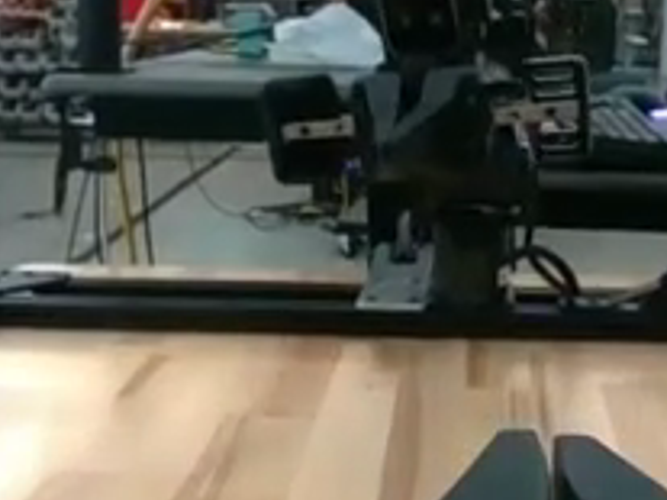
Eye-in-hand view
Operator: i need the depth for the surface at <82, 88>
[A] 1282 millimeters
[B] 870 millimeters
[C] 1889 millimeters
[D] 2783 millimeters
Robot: A
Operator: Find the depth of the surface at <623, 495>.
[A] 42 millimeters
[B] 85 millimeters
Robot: B
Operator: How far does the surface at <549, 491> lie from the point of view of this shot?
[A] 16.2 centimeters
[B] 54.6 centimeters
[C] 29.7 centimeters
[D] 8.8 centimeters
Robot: D
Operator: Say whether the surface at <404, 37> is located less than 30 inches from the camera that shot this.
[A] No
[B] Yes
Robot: B
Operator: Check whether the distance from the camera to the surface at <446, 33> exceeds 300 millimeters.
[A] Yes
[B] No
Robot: A
